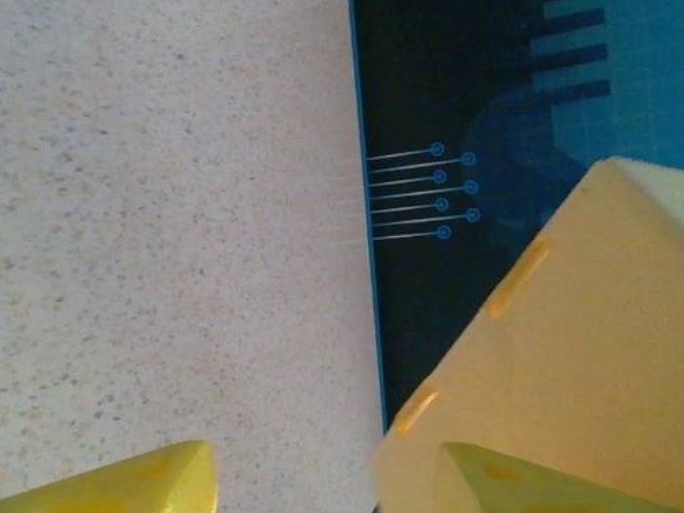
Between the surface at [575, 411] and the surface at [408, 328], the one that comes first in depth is the surface at [575, 411].
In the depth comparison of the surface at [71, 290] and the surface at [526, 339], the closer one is the surface at [526, 339].
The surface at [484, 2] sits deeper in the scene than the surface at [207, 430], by 39.3 centimeters.
